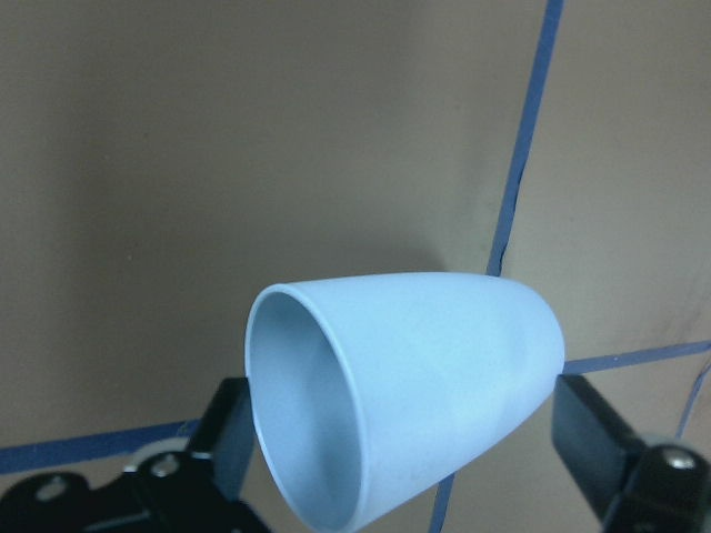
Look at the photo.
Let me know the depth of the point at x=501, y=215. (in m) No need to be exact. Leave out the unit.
0.25

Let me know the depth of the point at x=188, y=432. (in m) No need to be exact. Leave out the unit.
0.20

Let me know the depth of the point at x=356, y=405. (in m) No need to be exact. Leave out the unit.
0.13

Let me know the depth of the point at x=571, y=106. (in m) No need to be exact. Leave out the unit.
0.25

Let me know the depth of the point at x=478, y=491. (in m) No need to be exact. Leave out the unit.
0.30

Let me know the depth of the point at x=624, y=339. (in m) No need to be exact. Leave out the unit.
0.33

